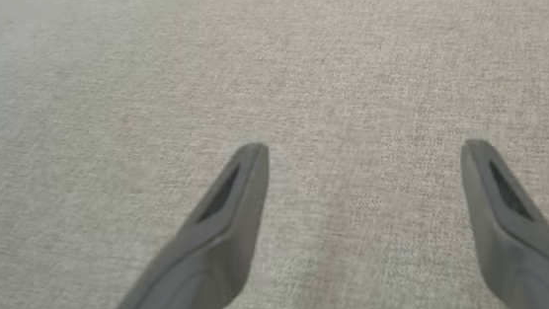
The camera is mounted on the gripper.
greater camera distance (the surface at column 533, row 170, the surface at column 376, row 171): The surface at column 376, row 171
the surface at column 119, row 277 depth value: 16.1 cm
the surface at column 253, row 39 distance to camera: 24.7 cm
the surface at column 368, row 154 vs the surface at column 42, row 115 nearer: The surface at column 368, row 154
